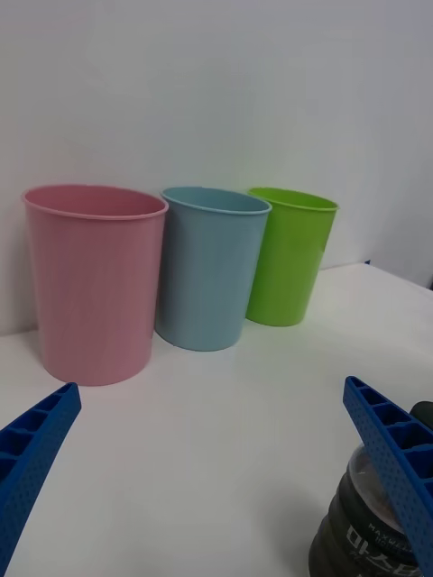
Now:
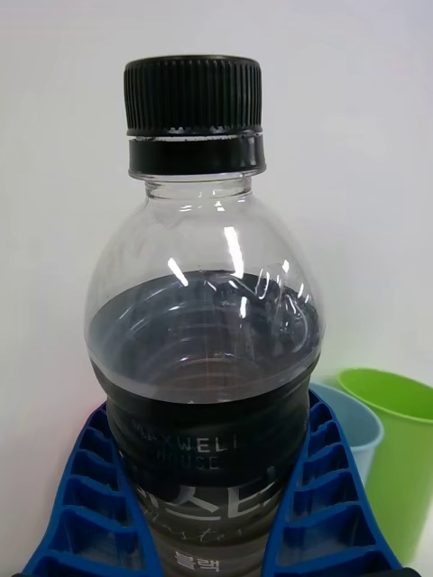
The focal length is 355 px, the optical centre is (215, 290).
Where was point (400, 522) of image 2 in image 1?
[295, 296]
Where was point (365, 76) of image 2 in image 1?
out of view
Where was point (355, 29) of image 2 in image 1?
out of view
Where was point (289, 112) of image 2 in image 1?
out of view
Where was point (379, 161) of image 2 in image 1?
out of view
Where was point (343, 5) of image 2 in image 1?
out of view
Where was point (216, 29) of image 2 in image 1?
out of view
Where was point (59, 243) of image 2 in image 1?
out of view
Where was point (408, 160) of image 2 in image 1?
out of view
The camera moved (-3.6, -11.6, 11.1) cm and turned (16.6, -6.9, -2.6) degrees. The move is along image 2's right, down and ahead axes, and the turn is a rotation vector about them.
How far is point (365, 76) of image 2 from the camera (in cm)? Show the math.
Match in image 1: out of view, so can't triangulate
Depth by eye ≈ 46.1 cm
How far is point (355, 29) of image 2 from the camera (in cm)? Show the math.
Match in image 1: out of view, so can't triangulate
Depth by eye ≈ 44.0 cm
